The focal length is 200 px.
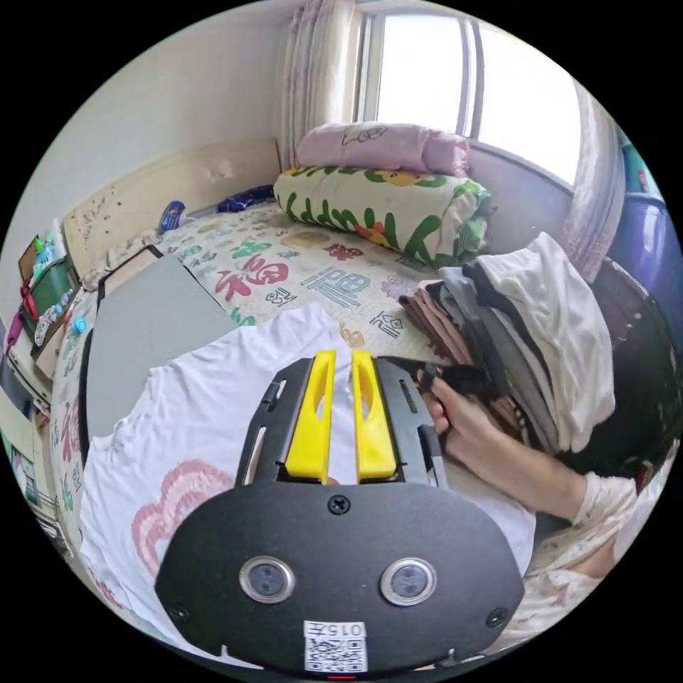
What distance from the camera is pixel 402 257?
1.245 meters

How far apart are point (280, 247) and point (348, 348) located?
1.013 meters

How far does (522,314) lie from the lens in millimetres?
454

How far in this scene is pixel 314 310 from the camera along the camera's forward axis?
0.824 m

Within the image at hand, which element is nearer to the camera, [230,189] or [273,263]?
[273,263]

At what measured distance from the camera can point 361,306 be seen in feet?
2.813

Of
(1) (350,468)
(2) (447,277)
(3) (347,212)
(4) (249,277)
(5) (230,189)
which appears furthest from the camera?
(5) (230,189)

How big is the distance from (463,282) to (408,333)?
288 mm

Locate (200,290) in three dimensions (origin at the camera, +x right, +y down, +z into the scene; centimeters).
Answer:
(-77.7, -31.7, 90.5)

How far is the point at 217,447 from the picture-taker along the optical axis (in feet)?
1.440

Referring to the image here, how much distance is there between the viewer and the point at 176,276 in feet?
3.392

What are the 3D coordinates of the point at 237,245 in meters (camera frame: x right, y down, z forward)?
(-0.833, -0.813, 1.323)

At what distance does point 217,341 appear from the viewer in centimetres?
67.6

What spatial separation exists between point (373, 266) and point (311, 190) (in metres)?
0.977

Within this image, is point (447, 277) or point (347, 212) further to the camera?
point (347, 212)

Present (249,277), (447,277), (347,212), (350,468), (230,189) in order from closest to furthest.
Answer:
1. (350,468)
2. (447,277)
3. (249,277)
4. (347,212)
5. (230,189)

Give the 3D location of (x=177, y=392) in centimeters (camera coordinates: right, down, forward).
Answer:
(-55.3, 14.5, 52.3)

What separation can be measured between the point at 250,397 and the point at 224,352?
0.736ft

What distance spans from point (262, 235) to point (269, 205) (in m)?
1.358

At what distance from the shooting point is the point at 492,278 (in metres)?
0.503

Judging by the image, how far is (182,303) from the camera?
0.833 m

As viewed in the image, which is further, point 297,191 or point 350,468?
point 297,191

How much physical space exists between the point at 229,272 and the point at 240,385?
0.806m
